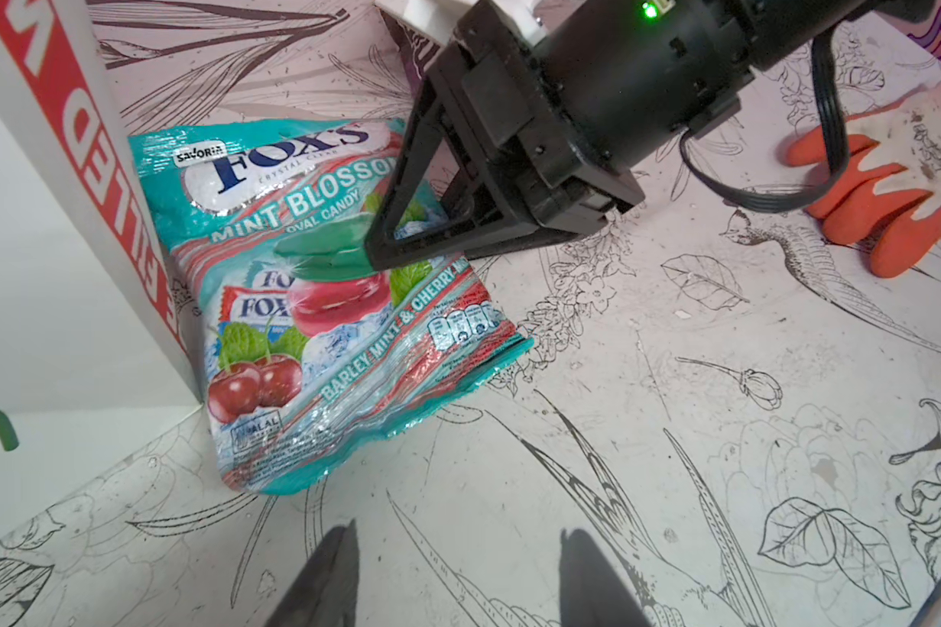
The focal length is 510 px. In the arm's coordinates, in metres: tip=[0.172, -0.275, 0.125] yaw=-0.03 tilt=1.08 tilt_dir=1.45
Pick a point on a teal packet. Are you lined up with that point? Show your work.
Teal packet: pixel (340, 347)
Spot straight below the gripper: (404, 599)
Gap right in the image: about -0.033 m
Gap up in the image: about 0.075 m
Image right, in the arm's axes = (cos(yaw), sin(yaw)) = (cos(-0.03), sin(-0.03)) = (1.000, -0.030)
Image up, in the arm's axes = (-sin(yaw), cos(yaw)) = (0.030, 1.000)
Move = gap right * image right + gap up * image up = -0.033 * (1.000, -0.030) + 0.075 * (0.030, 1.000) = (-0.031, 0.076) m
Target = tip + move = (0.172, -0.275) + (-0.031, 0.076) = (0.141, -0.199) m
Length of the move = sqrt((-0.031)^2 + 0.076^2) = 0.082 m
Lined up (within 0.02 m)? 0.082 >= 0.02, so no
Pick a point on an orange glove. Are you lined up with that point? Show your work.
Orange glove: pixel (931, 147)
Spot straight below the gripper: (404, 599)
Gap right in the image: about 0.347 m
Gap up in the image: about 0.254 m
Image right, in the arm's axes = (cos(yaw), sin(yaw)) = (cos(-0.03), sin(-0.03)) = (1.000, -0.030)
Image up, in the arm's axes = (-sin(yaw), cos(yaw)) = (0.030, 1.000)
Move = gap right * image right + gap up * image up = 0.347 * (1.000, -0.030) + 0.254 * (0.030, 1.000) = (0.355, 0.244) m
Target = tip + move = (0.172, -0.275) + (0.355, 0.244) = (0.527, -0.031) m
Length of the move = sqrt(0.355^2 + 0.244^2) = 0.431 m
Lined up (within 0.02 m)? 0.431 >= 0.02, so no
